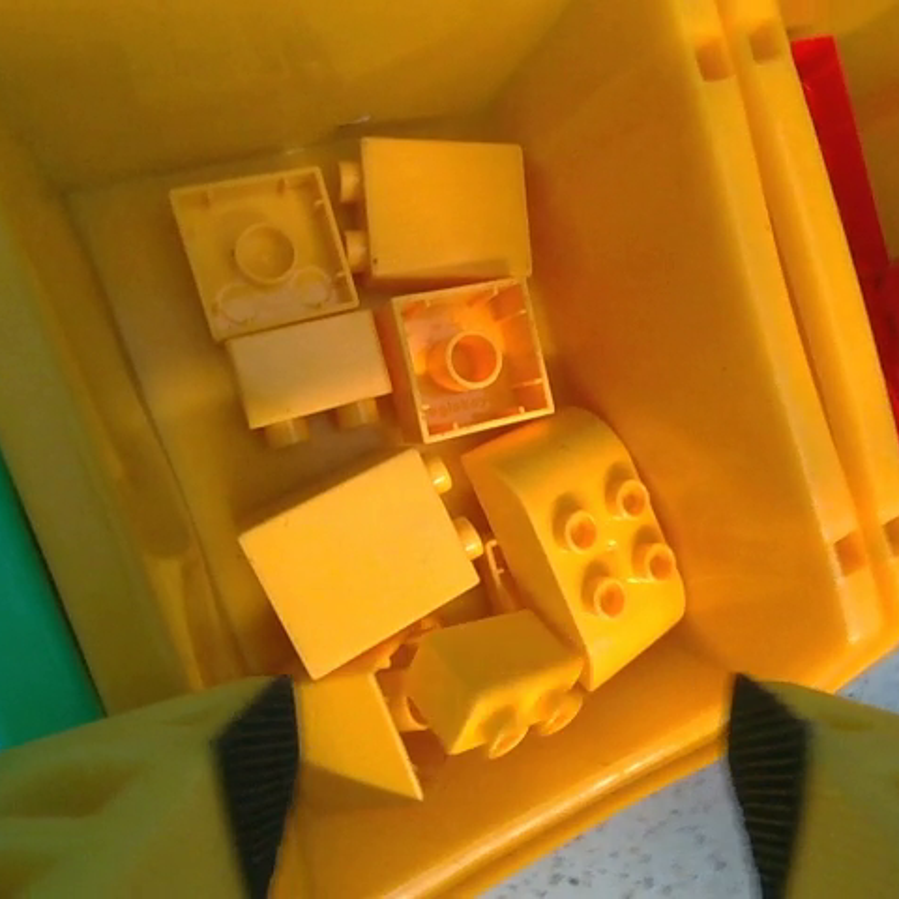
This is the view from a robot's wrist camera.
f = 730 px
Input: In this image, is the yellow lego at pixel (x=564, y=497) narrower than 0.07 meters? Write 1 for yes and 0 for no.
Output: 1
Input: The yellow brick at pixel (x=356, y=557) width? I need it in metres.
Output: 0.038 meters
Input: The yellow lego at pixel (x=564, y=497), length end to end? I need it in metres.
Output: 0.058 meters
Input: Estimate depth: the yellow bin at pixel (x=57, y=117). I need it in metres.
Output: 0.121 meters
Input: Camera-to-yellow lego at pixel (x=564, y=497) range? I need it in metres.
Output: 0.159 meters
